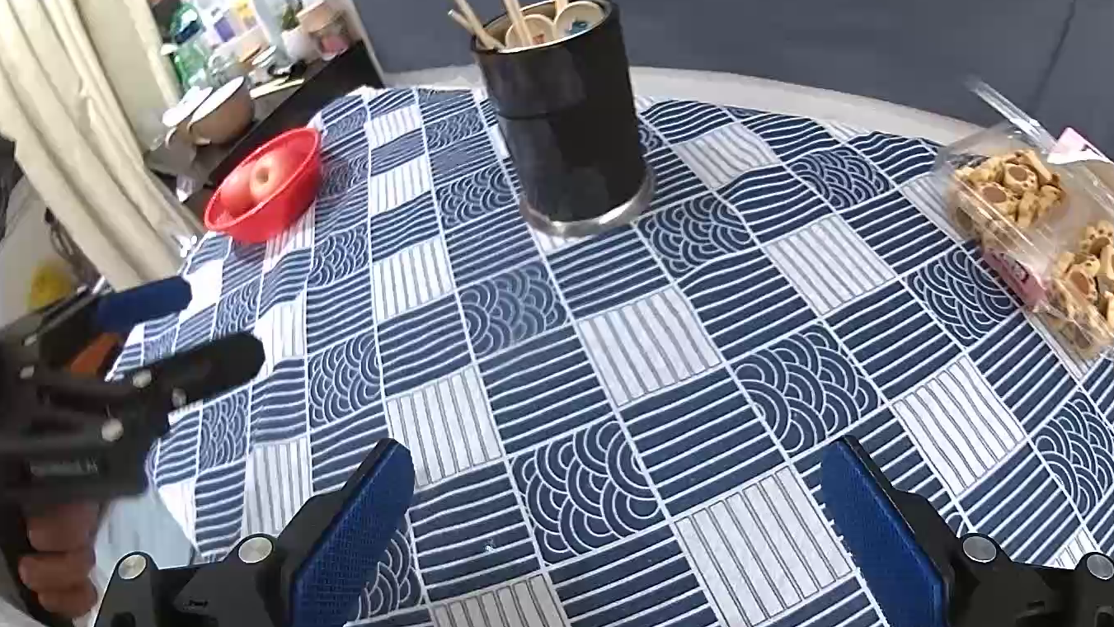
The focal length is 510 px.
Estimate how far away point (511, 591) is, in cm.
24.1
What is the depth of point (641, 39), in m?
0.518
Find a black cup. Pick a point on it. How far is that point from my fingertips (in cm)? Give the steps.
Where the fingertips would meet: pixel (615, 440), depth ≈ 12.9 cm
Black cup: pixel (563, 100), depth ≈ 31.1 cm
Ahead = object depth - fingertip depth = 31.1 - 12.9 = 18.2 cm
Right of the fingertips ≈ -3.2 cm
Down from the fingertips ≈ -16.6 cm
Total distance = sqrt(ahead^2 + right^2 + down^2) = sqrt(18.2^2 + (-3.2)^2 + (-16.6)^2) = 24.8 cm
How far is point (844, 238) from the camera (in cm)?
35.4
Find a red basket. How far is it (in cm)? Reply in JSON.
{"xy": [279, 211], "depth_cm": 46.5}
